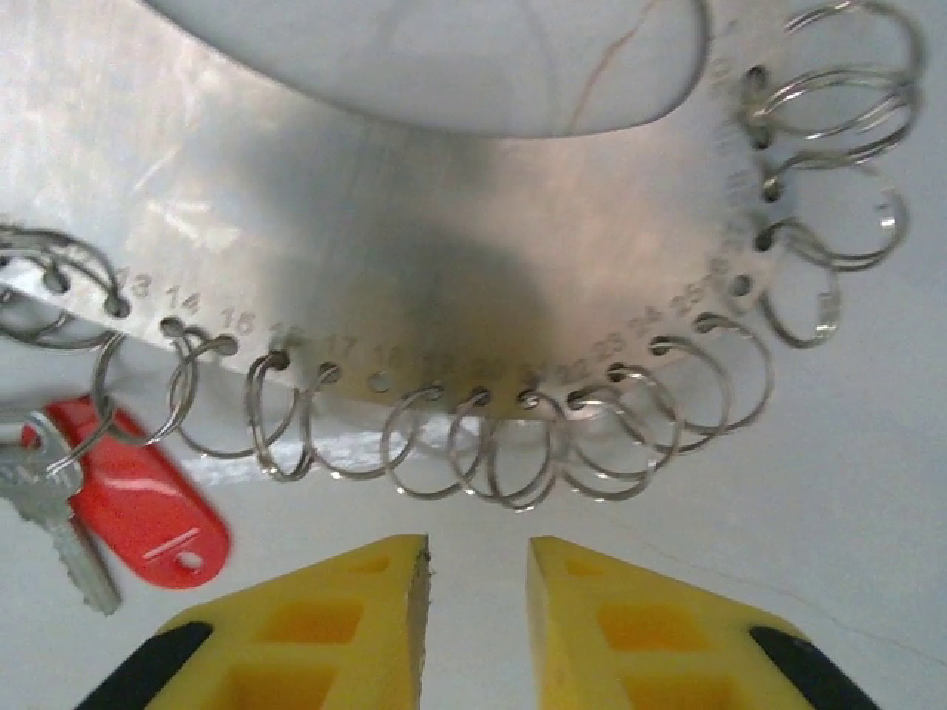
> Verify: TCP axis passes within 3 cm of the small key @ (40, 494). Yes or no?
No.
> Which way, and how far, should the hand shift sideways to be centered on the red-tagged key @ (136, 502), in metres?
Left 0.068 m.
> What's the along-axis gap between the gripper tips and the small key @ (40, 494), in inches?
0.7 in.
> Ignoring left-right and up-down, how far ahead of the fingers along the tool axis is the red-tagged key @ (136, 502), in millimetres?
20 mm.
